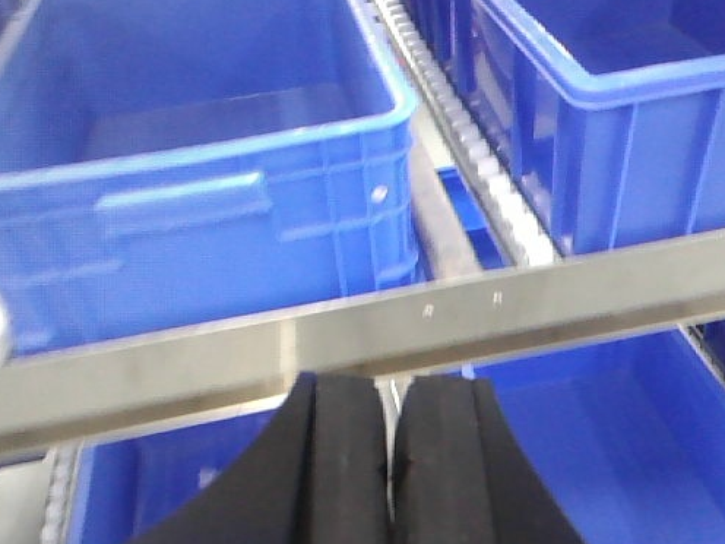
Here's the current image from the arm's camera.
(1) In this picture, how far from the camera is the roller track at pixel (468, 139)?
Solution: 73.1 cm.
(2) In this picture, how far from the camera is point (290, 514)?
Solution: 8.2 cm.
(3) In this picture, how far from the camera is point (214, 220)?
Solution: 49.5 cm.
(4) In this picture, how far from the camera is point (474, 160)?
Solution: 70.6 cm.
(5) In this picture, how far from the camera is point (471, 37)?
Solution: 73.5 cm.
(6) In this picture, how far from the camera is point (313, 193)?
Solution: 50.0 cm.
